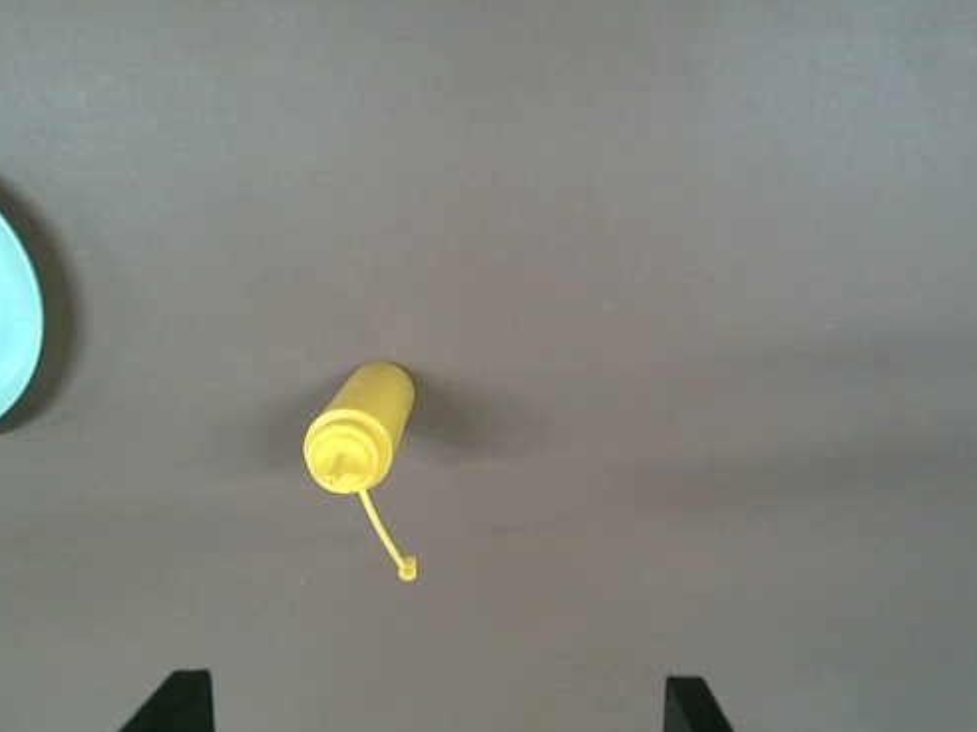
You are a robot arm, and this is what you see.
Operator: Operator question: is the mustard bottle near (355,428) on the right of the gripper?
Robot: no
Operator: How far is it, along the gripper's heading, from the fingertips to the mustard bottle near (355,428) in centimetres? Just the number.
Robot: 24.6
